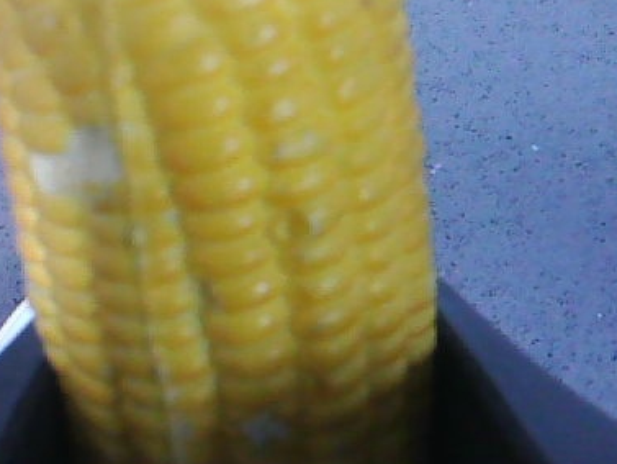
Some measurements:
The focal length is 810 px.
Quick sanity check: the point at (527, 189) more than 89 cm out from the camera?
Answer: No.
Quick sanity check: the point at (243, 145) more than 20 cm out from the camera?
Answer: No.
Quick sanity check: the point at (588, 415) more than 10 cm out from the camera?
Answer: No.
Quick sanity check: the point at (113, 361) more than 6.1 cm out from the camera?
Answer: Yes.
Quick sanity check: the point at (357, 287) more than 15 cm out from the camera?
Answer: No.
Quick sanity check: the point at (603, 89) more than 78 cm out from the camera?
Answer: No.
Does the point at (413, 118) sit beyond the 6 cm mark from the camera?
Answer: Yes.
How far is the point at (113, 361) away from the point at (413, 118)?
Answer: The distance is about 4.2 cm.
